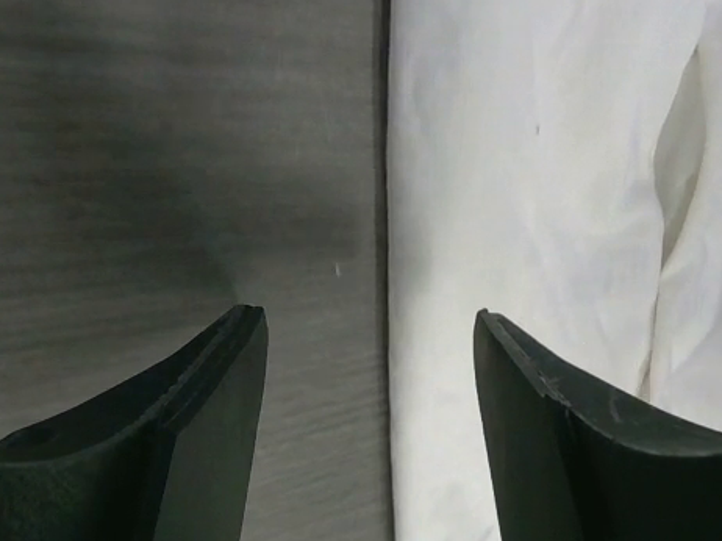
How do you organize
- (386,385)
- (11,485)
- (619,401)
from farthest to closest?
1. (386,385)
2. (619,401)
3. (11,485)

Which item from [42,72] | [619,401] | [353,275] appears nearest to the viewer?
[619,401]

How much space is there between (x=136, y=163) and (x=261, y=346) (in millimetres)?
50

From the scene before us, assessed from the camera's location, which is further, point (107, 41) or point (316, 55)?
point (316, 55)

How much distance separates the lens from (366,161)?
0.161 metres

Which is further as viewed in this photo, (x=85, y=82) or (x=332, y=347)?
(x=332, y=347)

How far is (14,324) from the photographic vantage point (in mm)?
135

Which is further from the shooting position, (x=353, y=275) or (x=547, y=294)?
(x=547, y=294)

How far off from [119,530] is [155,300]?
0.087 meters

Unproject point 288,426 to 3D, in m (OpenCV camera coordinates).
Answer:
(-0.021, 0.046, 0.185)

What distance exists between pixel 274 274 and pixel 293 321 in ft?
0.053

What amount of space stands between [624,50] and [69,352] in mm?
171

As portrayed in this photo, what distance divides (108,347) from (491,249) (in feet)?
0.360

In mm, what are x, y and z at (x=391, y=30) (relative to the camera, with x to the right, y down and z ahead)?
(7, -59, 147)

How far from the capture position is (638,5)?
6.84 inches

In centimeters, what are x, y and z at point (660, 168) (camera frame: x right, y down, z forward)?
(10.6, -3.6, 21.2)

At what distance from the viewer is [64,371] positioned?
145 millimetres

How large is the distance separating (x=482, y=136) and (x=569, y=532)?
11.3 cm

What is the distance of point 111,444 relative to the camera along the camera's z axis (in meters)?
0.069

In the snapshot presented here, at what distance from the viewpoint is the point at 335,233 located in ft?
0.544

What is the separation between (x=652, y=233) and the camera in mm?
218

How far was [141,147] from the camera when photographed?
0.133 metres

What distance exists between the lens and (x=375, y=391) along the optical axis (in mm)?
198
